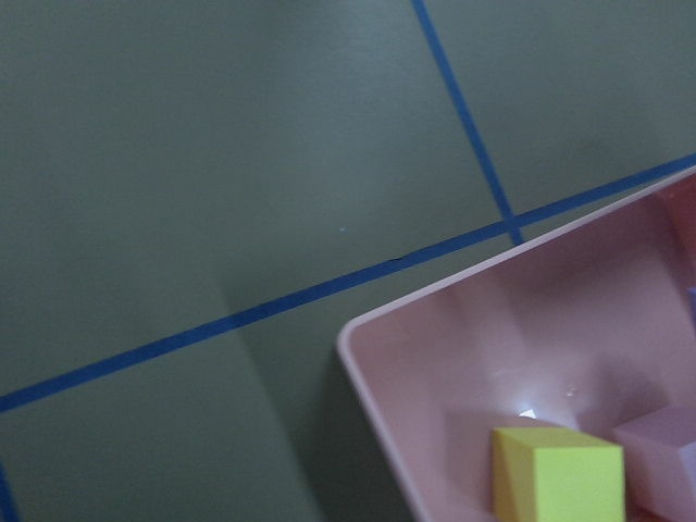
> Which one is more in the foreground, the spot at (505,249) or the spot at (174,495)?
the spot at (174,495)
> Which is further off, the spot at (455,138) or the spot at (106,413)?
the spot at (455,138)
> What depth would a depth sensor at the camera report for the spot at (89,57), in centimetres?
35.8 cm
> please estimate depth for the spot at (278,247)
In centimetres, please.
36.5 cm
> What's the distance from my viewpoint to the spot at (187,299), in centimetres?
35.0 cm
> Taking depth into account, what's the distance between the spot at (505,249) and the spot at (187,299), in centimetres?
24.0 cm
